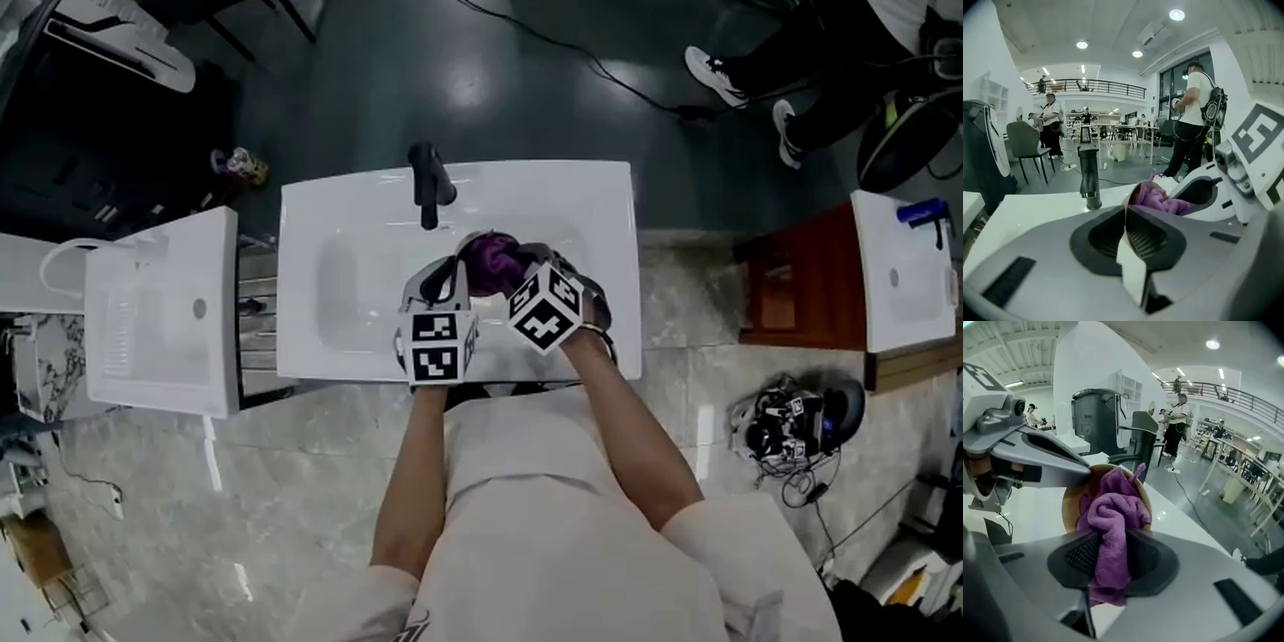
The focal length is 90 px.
Please identify which of pixel x=1147, y=427 and pixel x=1149, y=487 is nearest the camera.
Pixel x=1149, y=487.
which one closer to camera, pixel x=1113, y=434 or pixel x=1085, y=444?
Pixel x=1085, y=444.
Checking: how far is pixel x=1150, y=465 from my camera right now in cm?
157 cm.
